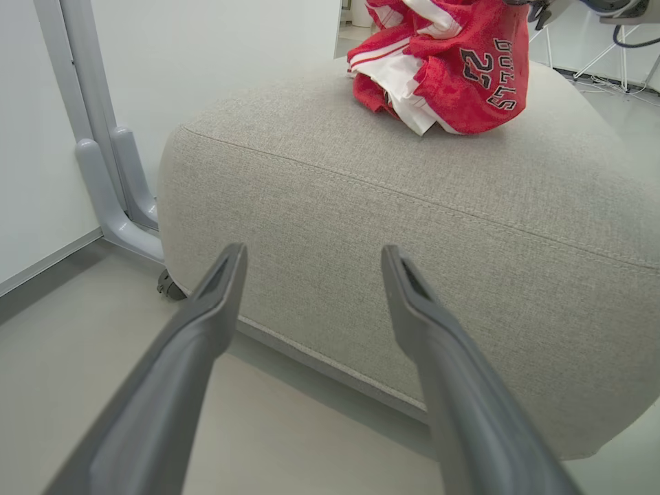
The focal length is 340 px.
1. Please tell me the depth of point (x=644, y=282) as seen from the camera. No need to be exact.
249 millimetres
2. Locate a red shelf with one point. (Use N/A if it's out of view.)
N/A
3. Work out how far point (x=580, y=397) is from the camera's viewpoint. No need to be exact.
285 millimetres
4. At which pixel can you see the big grey seat, and how far away, in millimetres? (Use N/A if it's out of view.)
(x=414, y=240), 278 millimetres
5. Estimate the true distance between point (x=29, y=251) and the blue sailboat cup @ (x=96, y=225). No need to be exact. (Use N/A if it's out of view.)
N/A
